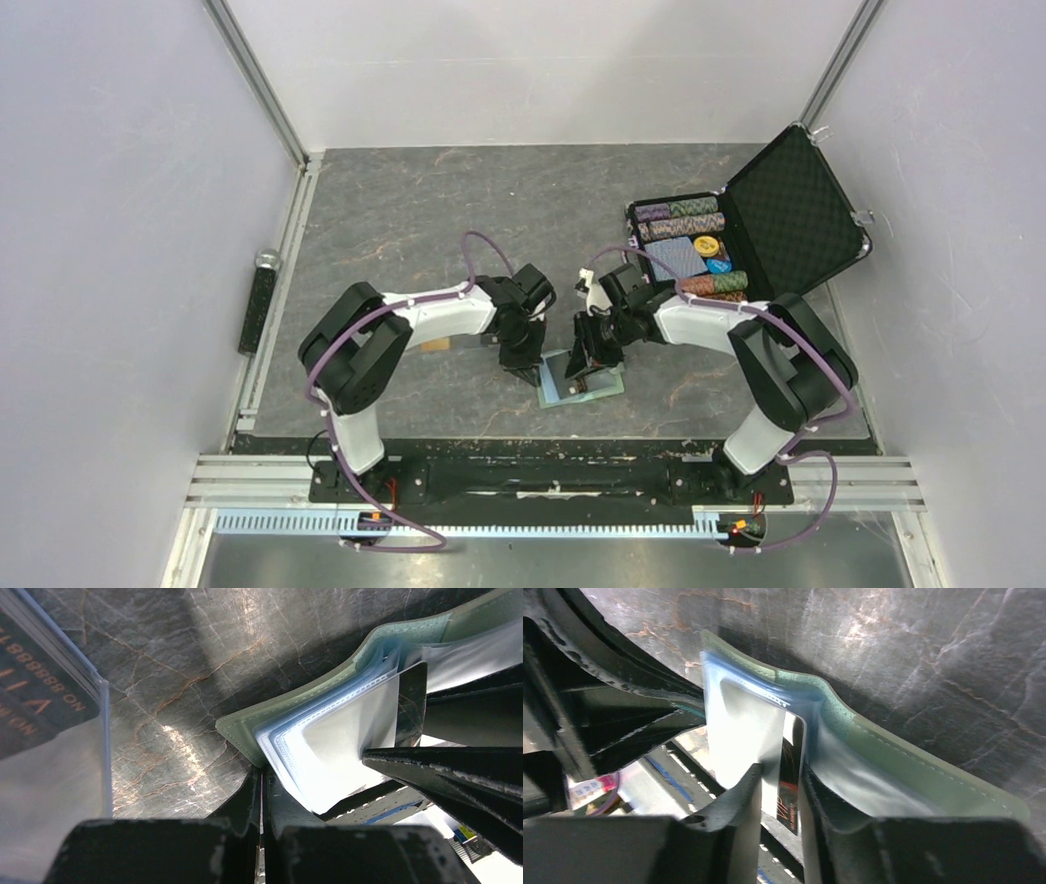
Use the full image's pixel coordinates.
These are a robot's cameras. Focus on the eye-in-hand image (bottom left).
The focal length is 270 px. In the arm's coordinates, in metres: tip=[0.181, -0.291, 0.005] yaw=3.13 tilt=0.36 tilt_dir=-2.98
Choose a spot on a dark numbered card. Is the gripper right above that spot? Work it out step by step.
Dark numbered card: pixel (37, 699)
Where the gripper would land: (261, 768)
Error right in the image ≈ -0.065 m
Error up in the image ≈ 0.079 m
Image right, in the arm's axes = (cos(yaw), sin(yaw)) = (cos(3.13), sin(3.13)) = (-1.000, 0.012)
Image up, in the arm's axes = (-sin(yaw), cos(yaw)) = (-0.012, -1.000)
Move = error right * image right + error up * image up = -0.065 * (-1.000, 0.012) + 0.079 * (-0.012, -1.000) = (0.064, -0.080) m
New position = tip + move = (0.181, -0.291) + (0.064, -0.080) = (0.245, -0.371) m
Distance to move = sqrt(0.064^2 + (-0.080)^2) = 0.102 m
Lined up (within 0.02 m)? 0.102 >= 0.02, so no
